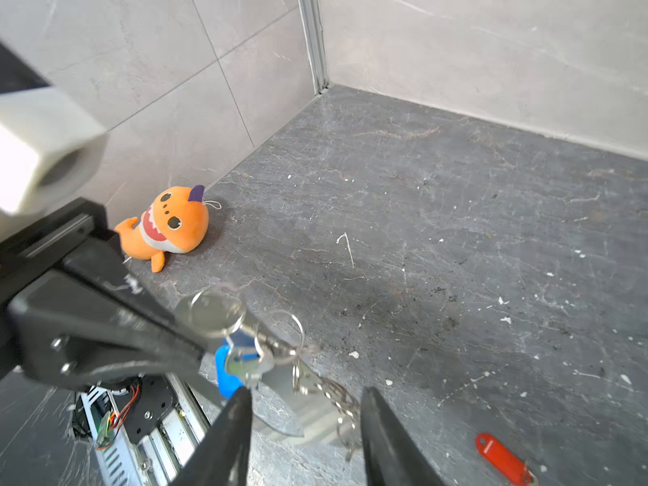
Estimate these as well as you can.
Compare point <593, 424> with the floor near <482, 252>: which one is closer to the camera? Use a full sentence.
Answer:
Between the floor near <482, 252> and point <593, 424>, the nearer to the camera turns out to be point <593, 424>.
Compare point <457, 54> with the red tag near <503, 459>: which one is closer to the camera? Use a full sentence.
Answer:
Between the red tag near <503, 459> and point <457, 54>, the nearer to the camera turns out to be the red tag near <503, 459>.
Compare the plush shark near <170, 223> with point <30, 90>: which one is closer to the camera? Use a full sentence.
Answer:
Between point <30, 90> and the plush shark near <170, 223>, the nearer to the camera turns out to be point <30, 90>.
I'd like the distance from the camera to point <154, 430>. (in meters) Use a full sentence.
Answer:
Relative to the camera, point <154, 430> sits at a depth of 0.36 meters.
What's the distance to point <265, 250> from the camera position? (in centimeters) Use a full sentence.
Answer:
Along the camera's viewing axis, point <265, 250> is 50 centimeters out.
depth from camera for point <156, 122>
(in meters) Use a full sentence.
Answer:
Point <156, 122> appears at a camera distance of 0.57 meters.
